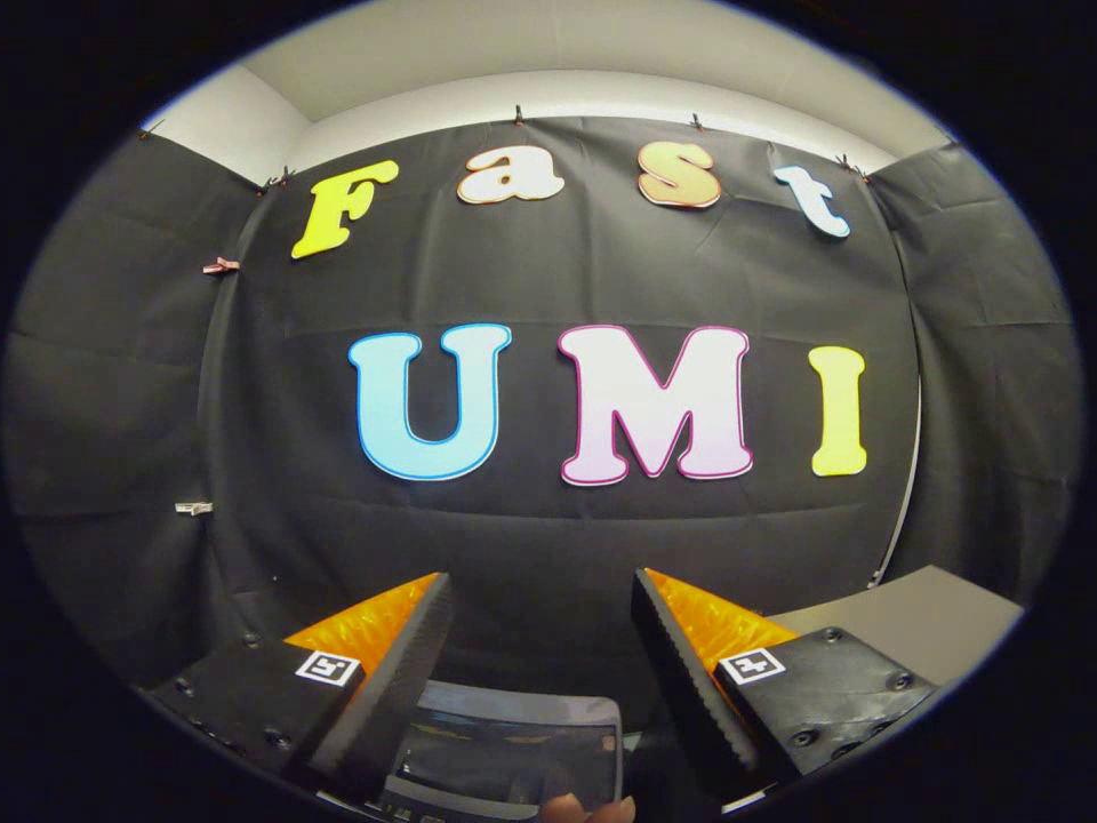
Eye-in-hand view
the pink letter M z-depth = 26 in.
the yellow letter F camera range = 29 in.
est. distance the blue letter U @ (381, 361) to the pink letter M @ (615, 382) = 18 in.
